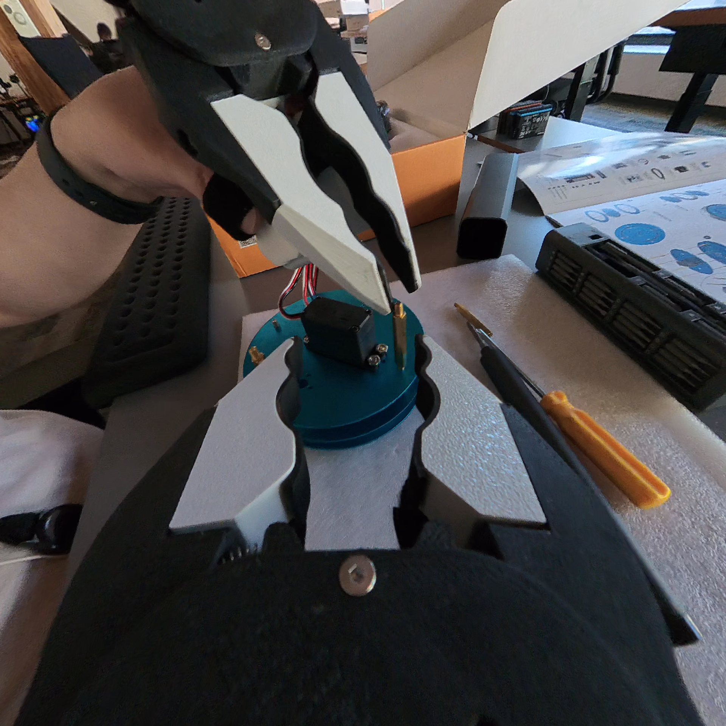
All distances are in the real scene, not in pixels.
What's the length of the vector from the spot at <636, 373> to the spot at <232, 259>?
Roughly 37.0 cm.
What distance is the spot at <148, 465> from the camera at?
Estimated at 21.1 cm.
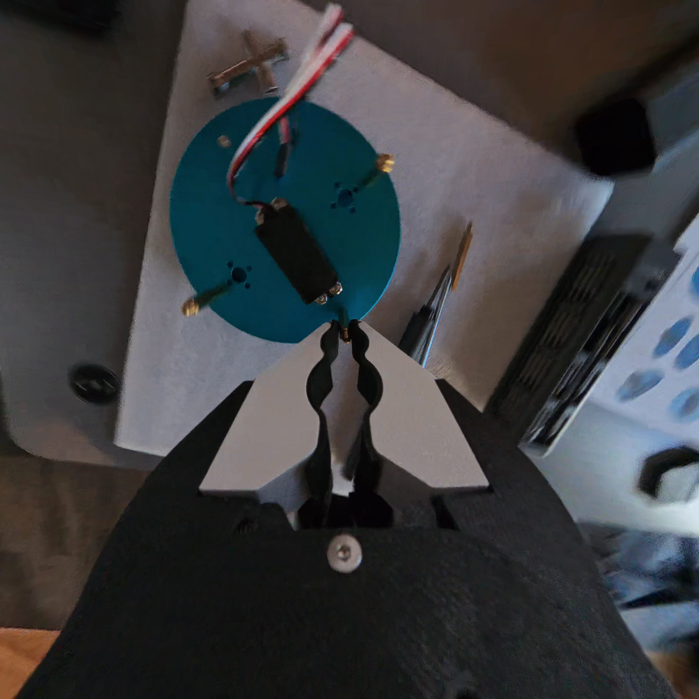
What's the length of the vector from the spot at <209, 278> to the spot at <380, 172>?
Roughly 10.7 cm.
What distance is the spot at <196, 489> from the camera at?
Estimated at 6.4 cm.
